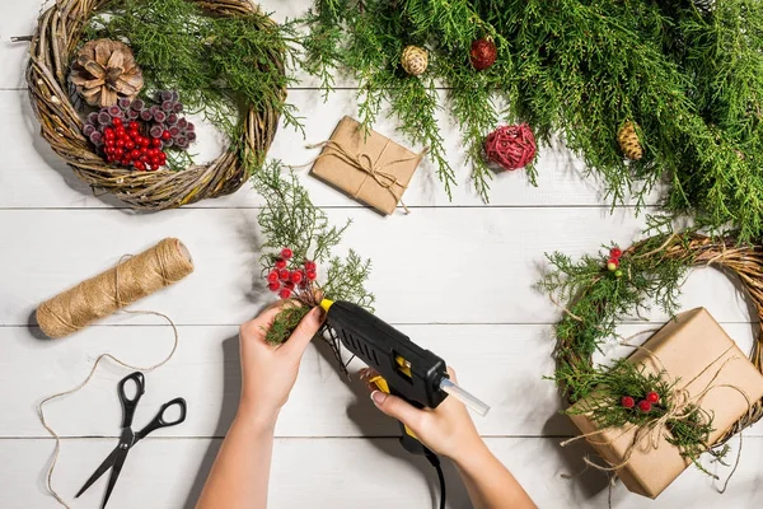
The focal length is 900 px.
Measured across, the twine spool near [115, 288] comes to 0.042 m.
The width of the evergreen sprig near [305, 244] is 0.105 m.
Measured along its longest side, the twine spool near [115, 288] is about 0.179 m.
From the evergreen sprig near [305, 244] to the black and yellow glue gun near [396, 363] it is 0.183 m.
